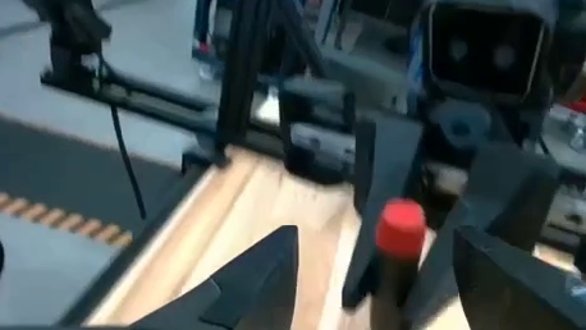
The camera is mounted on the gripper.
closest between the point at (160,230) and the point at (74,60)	the point at (160,230)
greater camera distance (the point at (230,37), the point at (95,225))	the point at (95,225)
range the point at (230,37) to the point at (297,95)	349 mm
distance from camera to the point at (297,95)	201 mm
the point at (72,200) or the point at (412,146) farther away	the point at (72,200)
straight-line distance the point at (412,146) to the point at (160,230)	341 mm
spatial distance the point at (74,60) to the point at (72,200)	1049 mm
